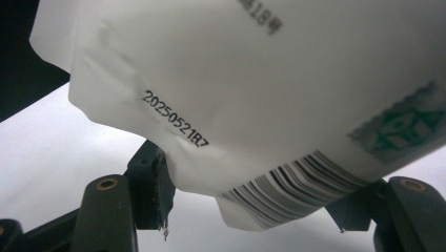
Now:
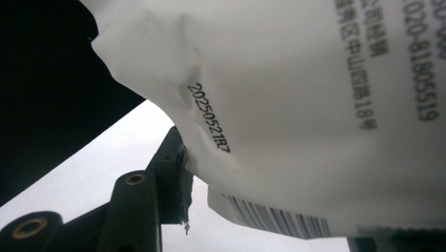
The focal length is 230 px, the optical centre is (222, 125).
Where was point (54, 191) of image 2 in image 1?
[55, 109]
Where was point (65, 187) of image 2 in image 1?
[66, 106]
